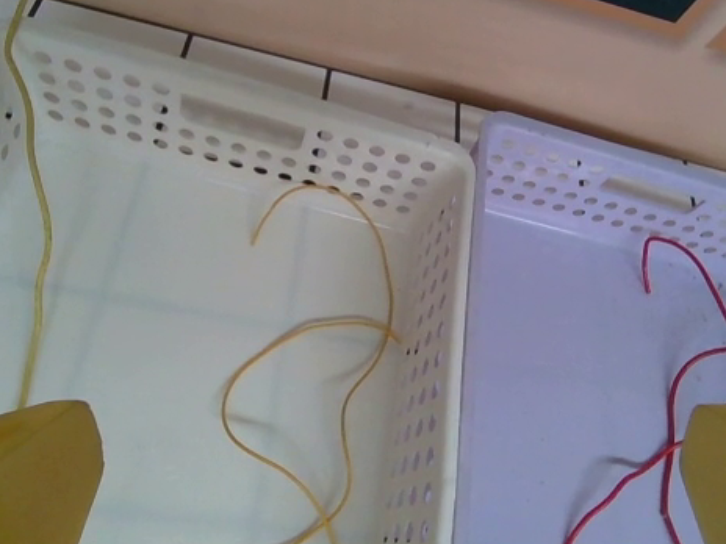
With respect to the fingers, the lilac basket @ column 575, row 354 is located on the right.
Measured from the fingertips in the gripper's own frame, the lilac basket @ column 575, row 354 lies 11.8 cm right, 18.1 cm down and 23.8 cm forward.
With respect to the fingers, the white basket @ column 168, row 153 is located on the left.
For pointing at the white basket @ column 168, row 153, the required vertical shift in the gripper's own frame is down.
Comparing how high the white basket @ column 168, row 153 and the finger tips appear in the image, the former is higher.
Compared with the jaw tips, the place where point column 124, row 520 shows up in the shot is lower.
